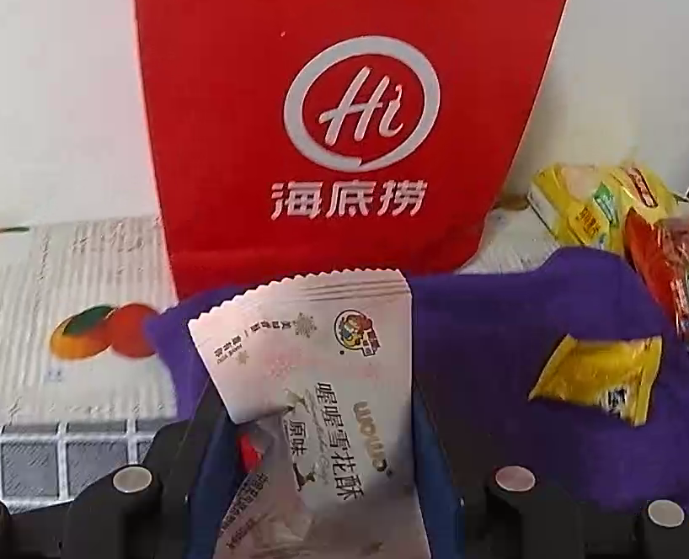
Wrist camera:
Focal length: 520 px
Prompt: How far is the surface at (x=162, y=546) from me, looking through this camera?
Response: It's roughly 6.8 cm from the lens.

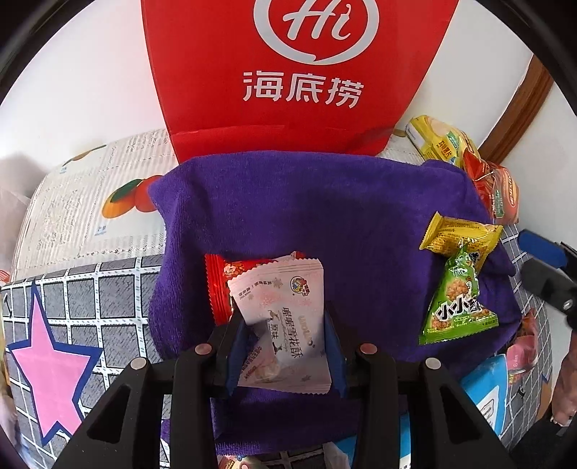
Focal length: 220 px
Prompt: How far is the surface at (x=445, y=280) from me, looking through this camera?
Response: It's roughly 14.2 cm from the lens.

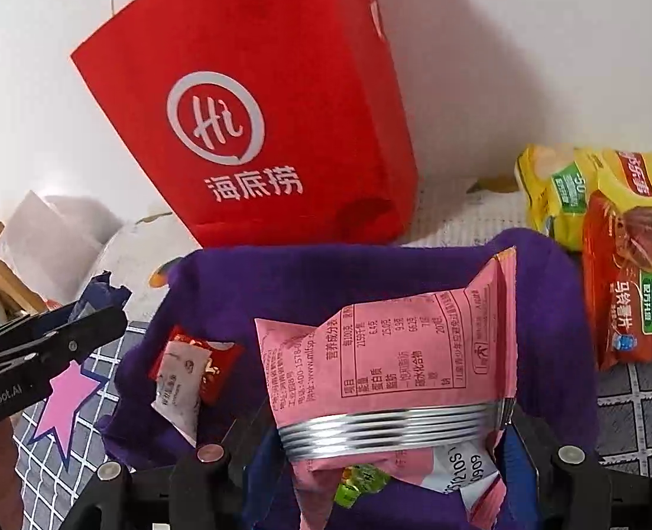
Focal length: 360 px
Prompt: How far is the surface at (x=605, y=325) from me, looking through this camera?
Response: It's roughly 17.0 cm from the lens.

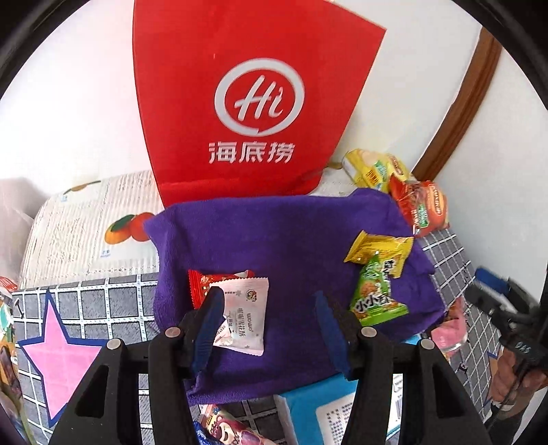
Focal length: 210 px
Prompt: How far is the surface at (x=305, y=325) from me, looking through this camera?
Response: It's roughly 21.2 cm from the lens.

